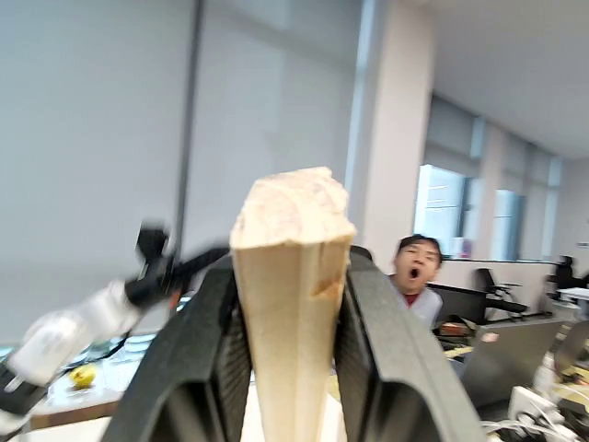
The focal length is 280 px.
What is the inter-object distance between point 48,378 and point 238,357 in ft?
1.530

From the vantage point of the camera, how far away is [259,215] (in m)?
0.065

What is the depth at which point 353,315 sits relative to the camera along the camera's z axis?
62mm

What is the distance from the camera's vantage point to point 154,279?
41.0 cm

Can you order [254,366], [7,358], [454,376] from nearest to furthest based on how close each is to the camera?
[454,376] → [254,366] → [7,358]

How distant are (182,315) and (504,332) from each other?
74.1cm

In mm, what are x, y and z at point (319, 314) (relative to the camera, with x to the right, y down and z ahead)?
(6, 18, 66)

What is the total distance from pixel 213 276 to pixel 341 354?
3.8 centimetres

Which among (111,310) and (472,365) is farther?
(472,365)

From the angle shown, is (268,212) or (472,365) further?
(472,365)

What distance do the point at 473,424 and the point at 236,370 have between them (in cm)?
4.7

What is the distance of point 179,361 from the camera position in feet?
0.182

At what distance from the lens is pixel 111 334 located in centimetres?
41.1

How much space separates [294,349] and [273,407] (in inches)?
1.19

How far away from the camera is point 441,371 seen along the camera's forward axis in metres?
0.054

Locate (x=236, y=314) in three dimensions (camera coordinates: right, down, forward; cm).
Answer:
(-1.3, 1.8, 6.4)

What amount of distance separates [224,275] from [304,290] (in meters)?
0.022

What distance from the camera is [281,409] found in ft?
0.290

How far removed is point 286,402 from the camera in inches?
3.39

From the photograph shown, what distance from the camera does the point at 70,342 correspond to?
379 millimetres

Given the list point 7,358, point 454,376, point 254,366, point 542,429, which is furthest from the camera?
point 542,429

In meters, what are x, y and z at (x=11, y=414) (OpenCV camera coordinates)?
(-0.365, 0.229, 0.346)

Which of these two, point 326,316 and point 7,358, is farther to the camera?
point 7,358
